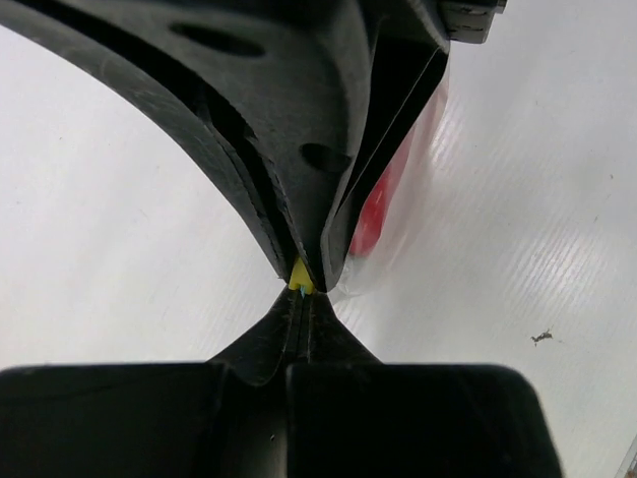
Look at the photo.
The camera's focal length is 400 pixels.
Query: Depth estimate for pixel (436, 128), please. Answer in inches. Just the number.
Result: 11.2
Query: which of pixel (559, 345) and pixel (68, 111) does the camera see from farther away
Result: pixel (68, 111)
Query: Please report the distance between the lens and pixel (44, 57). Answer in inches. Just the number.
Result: 14.4
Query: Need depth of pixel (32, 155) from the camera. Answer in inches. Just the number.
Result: 13.9
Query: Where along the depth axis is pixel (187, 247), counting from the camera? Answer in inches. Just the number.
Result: 12.3
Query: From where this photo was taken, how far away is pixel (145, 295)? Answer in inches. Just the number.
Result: 12.3
